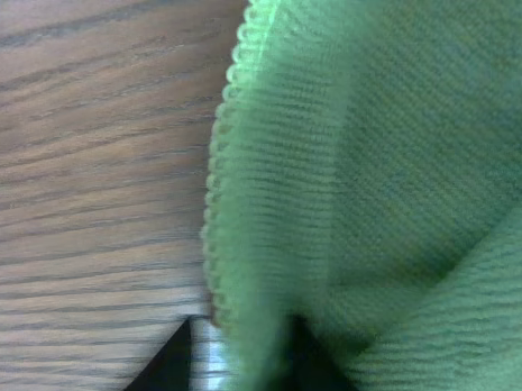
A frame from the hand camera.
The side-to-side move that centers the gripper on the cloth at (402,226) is 1.5 inches to the right.
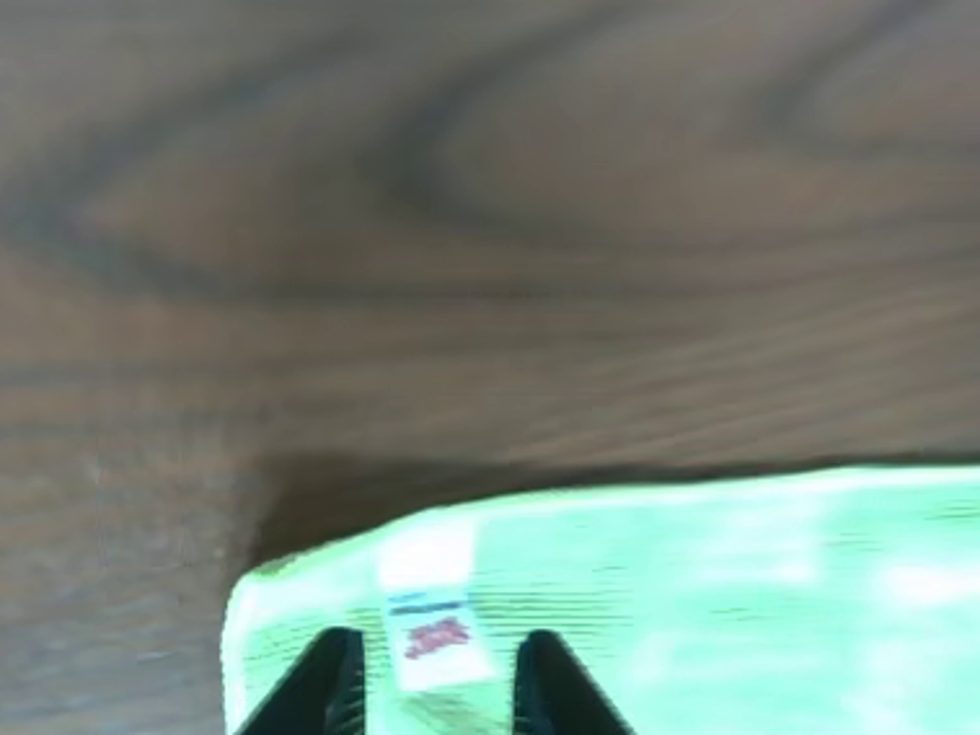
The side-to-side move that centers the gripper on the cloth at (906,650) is 4.9 inches to the right.
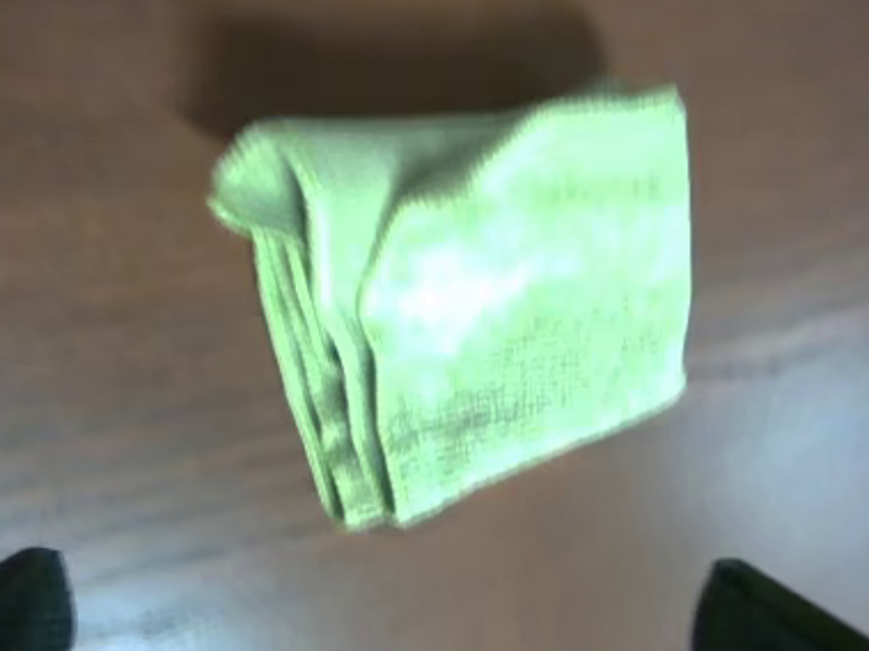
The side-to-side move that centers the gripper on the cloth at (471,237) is 1.0 inches to the right.
